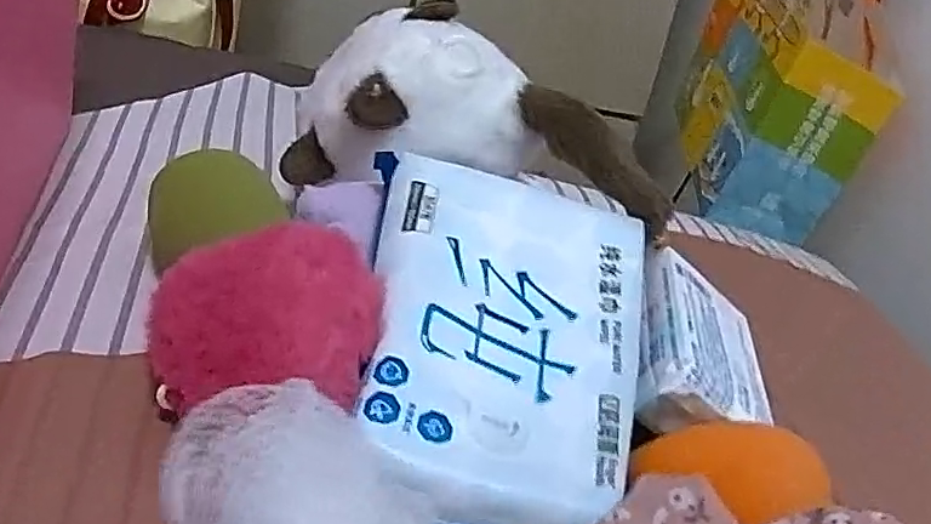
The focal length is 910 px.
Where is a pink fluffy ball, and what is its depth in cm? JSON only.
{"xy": [262, 314], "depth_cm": 19.3}
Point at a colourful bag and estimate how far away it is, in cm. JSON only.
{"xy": [783, 114], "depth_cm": 66.7}
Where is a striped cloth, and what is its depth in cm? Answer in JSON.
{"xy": [116, 199], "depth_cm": 30.3}
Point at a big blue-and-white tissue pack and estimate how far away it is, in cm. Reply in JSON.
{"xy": [504, 345], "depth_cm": 21.3}
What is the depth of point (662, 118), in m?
1.11
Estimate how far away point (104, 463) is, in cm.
19.8
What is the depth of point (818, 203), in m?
0.71
